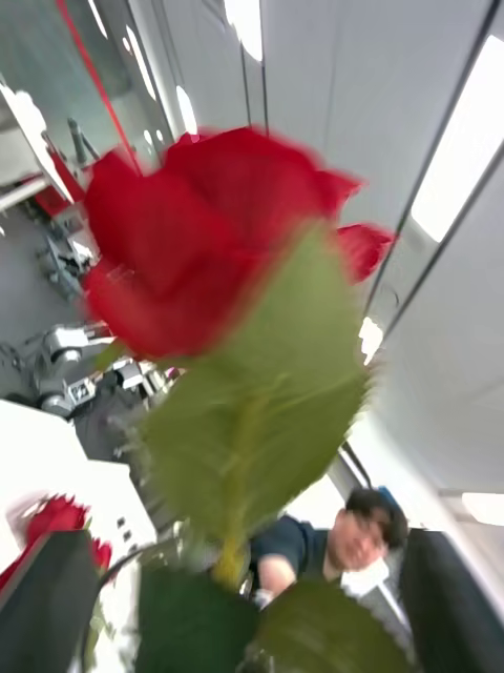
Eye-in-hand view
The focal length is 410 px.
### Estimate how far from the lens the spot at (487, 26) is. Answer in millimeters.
1827 mm

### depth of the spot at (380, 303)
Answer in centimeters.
407.0 cm

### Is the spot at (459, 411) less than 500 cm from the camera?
yep

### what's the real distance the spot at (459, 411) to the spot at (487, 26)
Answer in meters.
2.951 m

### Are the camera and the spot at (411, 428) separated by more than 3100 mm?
yep

